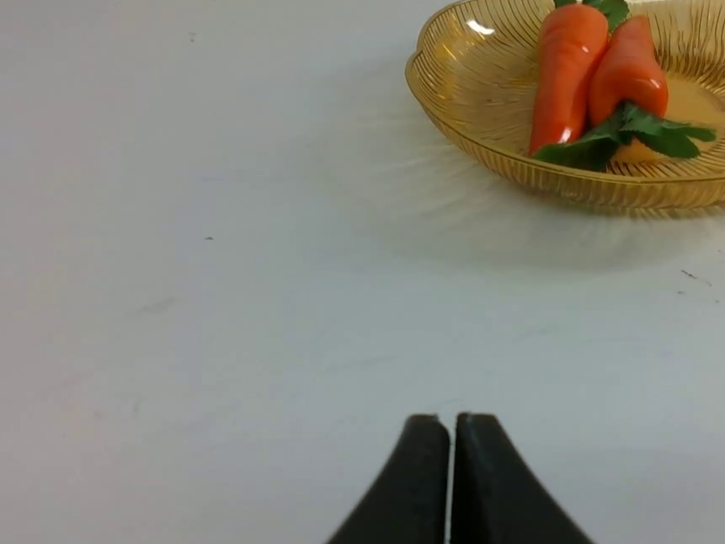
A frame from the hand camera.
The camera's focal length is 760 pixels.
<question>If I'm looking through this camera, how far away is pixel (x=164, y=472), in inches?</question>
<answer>I'd say 10.6 inches.</answer>
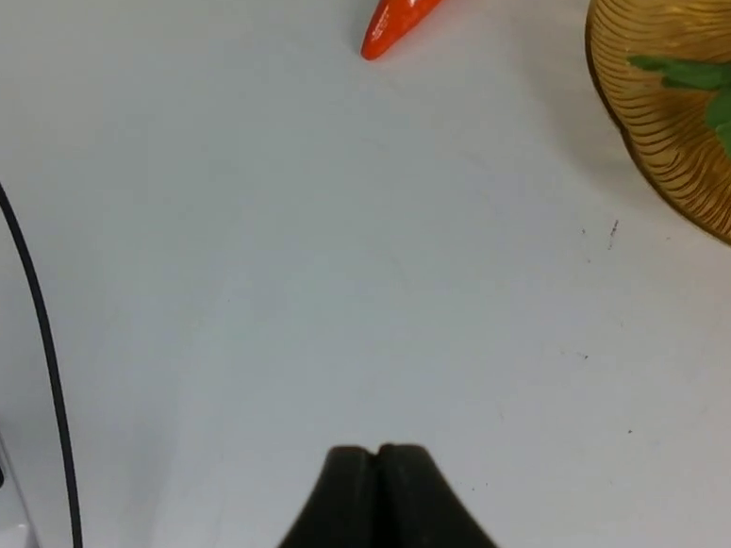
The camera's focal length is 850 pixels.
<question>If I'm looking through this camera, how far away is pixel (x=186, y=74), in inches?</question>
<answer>I'd say 19.6 inches.</answer>
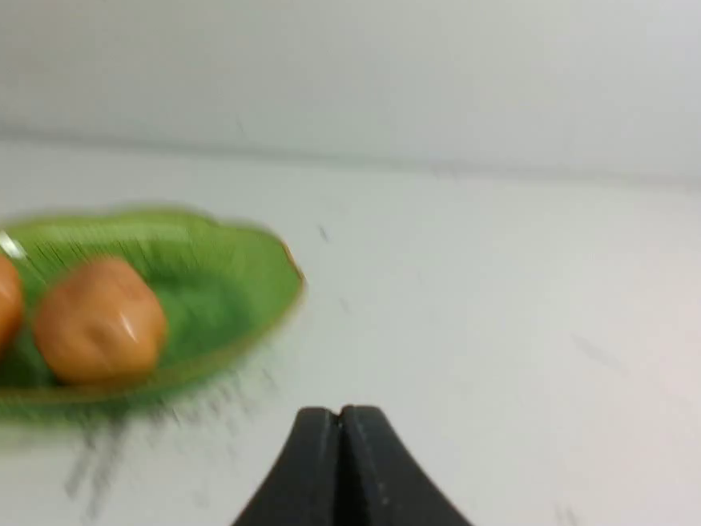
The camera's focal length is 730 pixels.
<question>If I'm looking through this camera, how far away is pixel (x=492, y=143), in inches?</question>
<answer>I'd say 29.8 inches.</answer>
